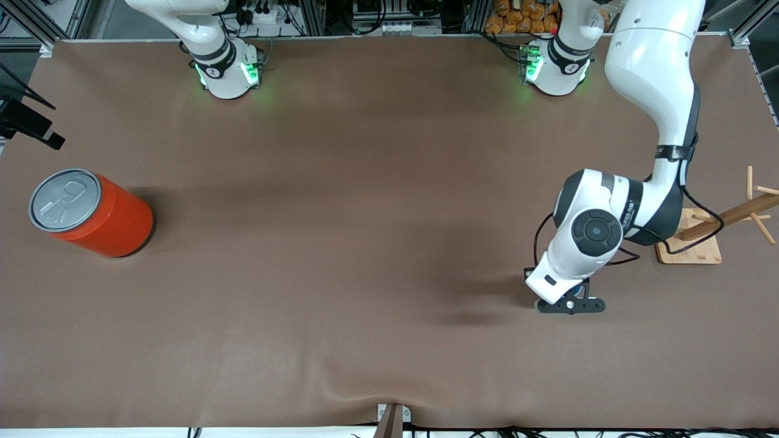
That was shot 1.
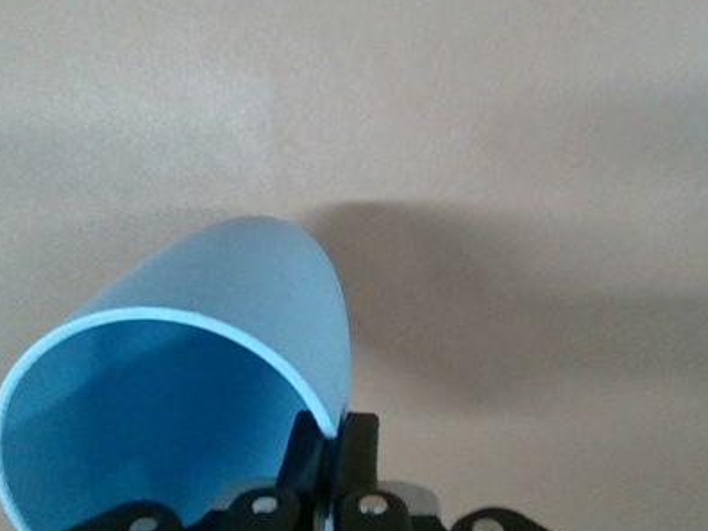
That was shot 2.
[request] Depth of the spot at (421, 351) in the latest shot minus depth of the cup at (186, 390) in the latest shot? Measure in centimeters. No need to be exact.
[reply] Roughly 8 cm.
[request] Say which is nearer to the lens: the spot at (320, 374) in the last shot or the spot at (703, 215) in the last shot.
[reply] The nearer one is the spot at (320, 374) in the last shot.
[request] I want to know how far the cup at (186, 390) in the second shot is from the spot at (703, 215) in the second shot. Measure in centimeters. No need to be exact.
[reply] About 20 cm, straight-line.
